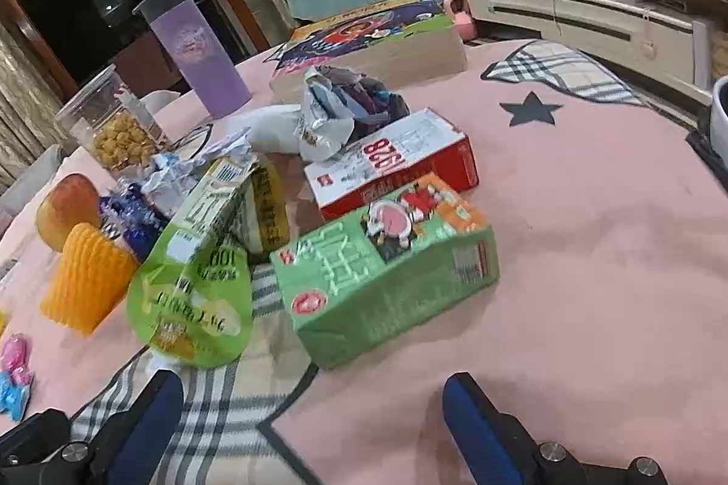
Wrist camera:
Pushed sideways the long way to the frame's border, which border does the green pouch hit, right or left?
right
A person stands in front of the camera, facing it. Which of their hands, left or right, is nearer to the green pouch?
right
